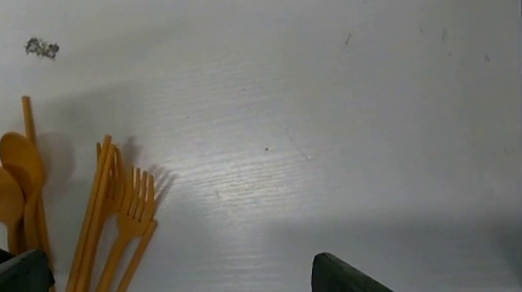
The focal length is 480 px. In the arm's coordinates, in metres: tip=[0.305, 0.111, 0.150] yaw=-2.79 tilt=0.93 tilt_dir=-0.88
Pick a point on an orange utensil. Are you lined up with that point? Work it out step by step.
Orange utensil: pixel (138, 201)
Spot straight below the gripper: (283, 232)
Offset right in the picture ≈ -0.091 m
Offset up in the picture ≈ 0.017 m
Picture right, in the arm's axes = (cos(yaw), sin(yaw)) = (cos(-2.79), sin(-2.79)) = (-0.939, -0.344)
Picture up, in the arm's axes = (-sin(yaw), cos(yaw)) = (0.344, -0.939)
Move = offset right * picture right + offset up * picture up = -0.091 * (-0.939, -0.344) + 0.017 * (0.344, -0.939) = (0.091, 0.015) m
Target = tip + move = (0.305, 0.111) + (0.091, 0.015) = (0.396, 0.126) m
Length of the move = sqrt(0.091^2 + 0.015^2) = 0.092 m
Lined up (within 0.02 m)? 0.092 >= 0.02, so no
